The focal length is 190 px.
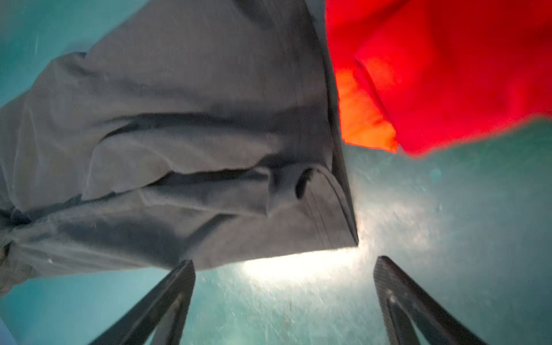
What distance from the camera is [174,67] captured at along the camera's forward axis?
16.3cm

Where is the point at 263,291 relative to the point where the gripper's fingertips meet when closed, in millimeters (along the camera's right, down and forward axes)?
(-13, 76, 109)

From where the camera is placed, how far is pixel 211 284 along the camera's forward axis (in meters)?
0.22

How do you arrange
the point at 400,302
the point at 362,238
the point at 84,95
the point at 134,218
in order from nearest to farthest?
the point at 400,302 → the point at 362,238 → the point at 84,95 → the point at 134,218

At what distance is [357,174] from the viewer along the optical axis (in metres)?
0.15

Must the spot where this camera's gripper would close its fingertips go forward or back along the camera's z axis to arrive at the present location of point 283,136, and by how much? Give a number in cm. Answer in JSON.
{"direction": "forward", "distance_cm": 5.2}

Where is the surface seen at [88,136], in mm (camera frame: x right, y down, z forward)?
(-199, -26, 204)

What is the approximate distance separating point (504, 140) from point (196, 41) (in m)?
0.22

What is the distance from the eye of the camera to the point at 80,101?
0.618ft

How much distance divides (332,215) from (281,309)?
0.402 feet

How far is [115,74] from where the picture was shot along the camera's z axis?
17.6cm

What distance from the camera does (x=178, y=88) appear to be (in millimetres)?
167

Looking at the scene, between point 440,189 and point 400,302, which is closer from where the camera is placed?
point 400,302

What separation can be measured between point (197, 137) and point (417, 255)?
0.628ft

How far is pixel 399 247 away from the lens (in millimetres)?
152

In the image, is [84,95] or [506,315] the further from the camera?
[84,95]

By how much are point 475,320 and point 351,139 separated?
168 millimetres

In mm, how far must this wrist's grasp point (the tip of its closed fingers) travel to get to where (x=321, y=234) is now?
74

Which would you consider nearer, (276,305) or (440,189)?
(440,189)

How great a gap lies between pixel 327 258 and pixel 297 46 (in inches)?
6.43

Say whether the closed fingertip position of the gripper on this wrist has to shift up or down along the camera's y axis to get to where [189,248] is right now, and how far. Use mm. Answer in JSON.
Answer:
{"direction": "down", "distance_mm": 29}

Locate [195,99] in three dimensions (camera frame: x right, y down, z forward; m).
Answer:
(-0.070, -0.051, 0.167)

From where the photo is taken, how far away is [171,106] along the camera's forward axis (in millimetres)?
170

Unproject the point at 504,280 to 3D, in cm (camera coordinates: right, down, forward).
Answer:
(16.1, 7.8, 13.6)

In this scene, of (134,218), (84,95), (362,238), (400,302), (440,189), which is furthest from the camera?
(134,218)

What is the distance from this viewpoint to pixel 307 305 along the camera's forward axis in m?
0.19

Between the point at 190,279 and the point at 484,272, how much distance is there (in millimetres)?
197
